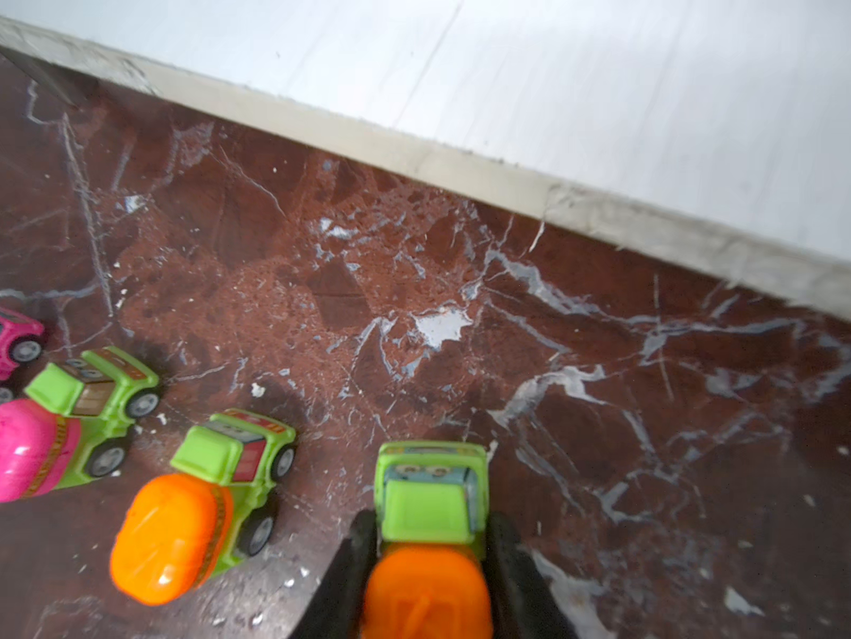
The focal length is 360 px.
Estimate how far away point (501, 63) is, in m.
0.090
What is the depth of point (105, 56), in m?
0.124
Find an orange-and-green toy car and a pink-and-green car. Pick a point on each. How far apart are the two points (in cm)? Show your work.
Orange-and-green toy car: pixel (201, 517), depth ≈ 10.4 cm
Pink-and-green car: pixel (52, 440), depth ≈ 12.3 cm
Offset across the image ≈ 6.4 cm
Depth offset = 12.3 − 10.4 = 1.9 cm
Distance = √(offset across the image² + depth offset²) = √(6.4² + 1.9²) = 6.7 cm
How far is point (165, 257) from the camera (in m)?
0.173
